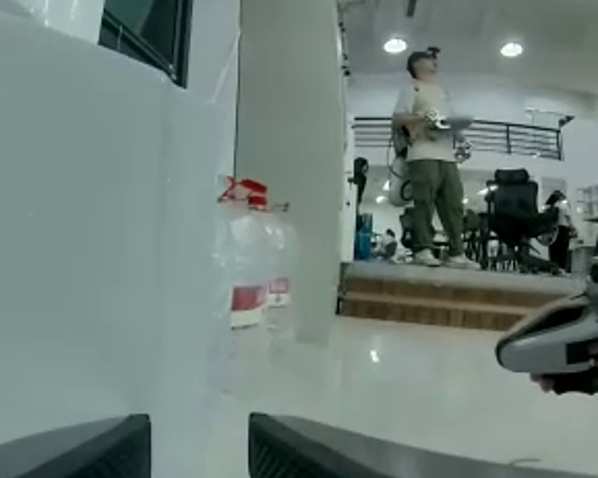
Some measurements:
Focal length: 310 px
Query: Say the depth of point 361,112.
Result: 5196 millimetres
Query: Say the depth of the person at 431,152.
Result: 2203 millimetres
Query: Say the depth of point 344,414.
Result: 615 millimetres
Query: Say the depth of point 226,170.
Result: 1234 millimetres
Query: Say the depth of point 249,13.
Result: 1263 millimetres
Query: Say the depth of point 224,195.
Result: 762 millimetres
